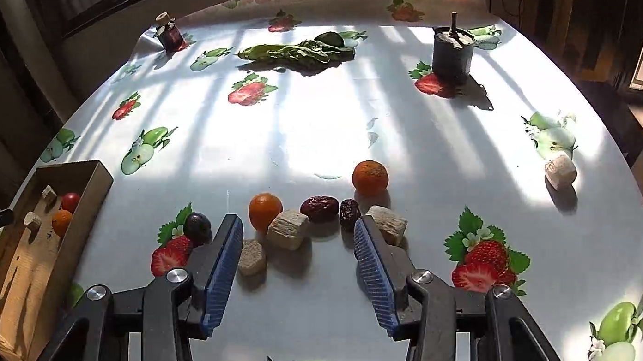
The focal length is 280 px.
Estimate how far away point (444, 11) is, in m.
0.493
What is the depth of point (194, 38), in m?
0.651
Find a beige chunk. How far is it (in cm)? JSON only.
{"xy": [287, 231], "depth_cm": 20.6}
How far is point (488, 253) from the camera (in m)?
0.178
